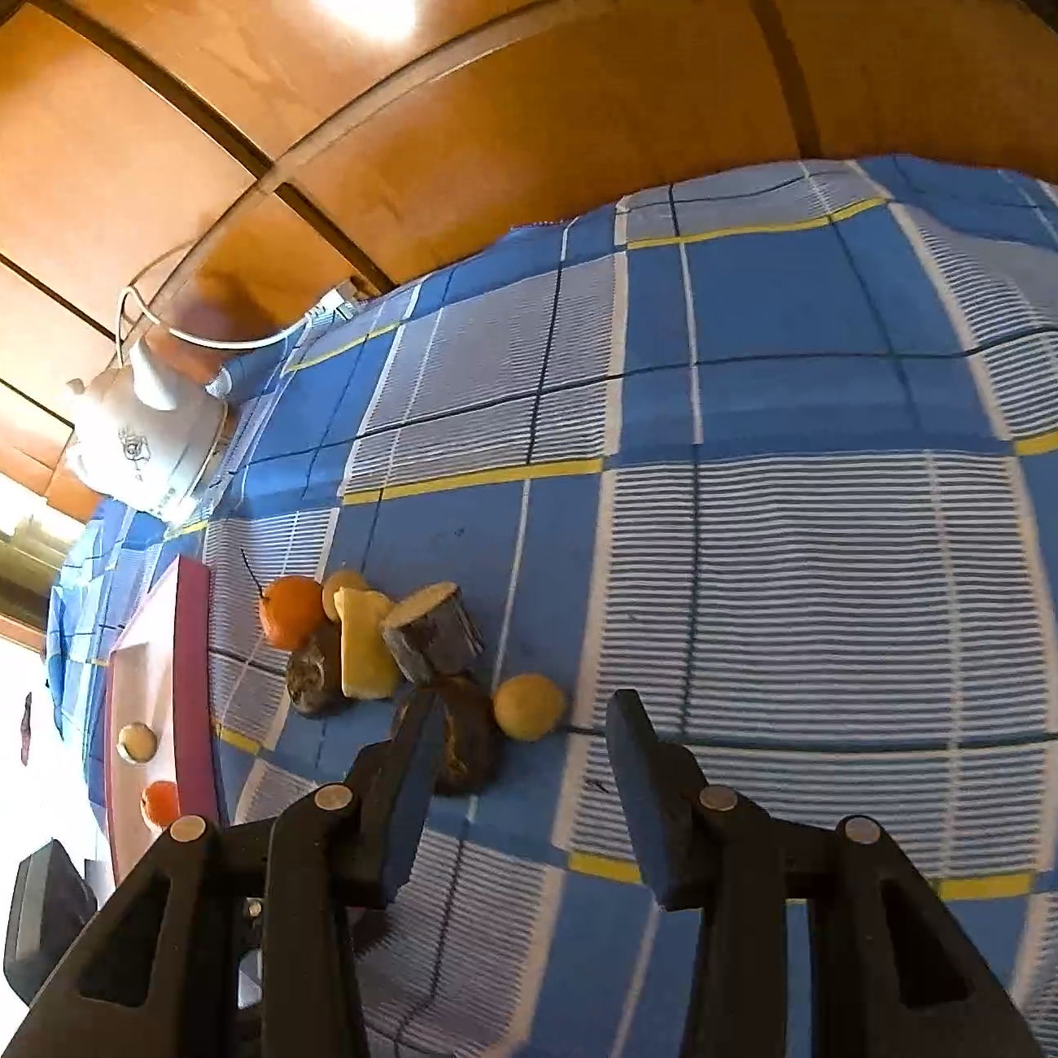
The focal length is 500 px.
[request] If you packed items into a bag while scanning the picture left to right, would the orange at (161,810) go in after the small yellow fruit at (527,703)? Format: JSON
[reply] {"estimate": "no"}
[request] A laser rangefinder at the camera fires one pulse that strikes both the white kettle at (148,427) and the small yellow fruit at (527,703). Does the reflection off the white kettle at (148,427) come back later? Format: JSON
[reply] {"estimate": "yes"}
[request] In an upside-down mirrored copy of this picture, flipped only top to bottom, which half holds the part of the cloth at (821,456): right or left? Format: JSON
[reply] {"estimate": "right"}
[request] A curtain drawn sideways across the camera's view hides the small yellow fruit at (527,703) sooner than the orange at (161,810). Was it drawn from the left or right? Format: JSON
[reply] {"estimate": "right"}
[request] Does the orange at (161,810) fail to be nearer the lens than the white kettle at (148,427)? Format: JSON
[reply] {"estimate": "no"}
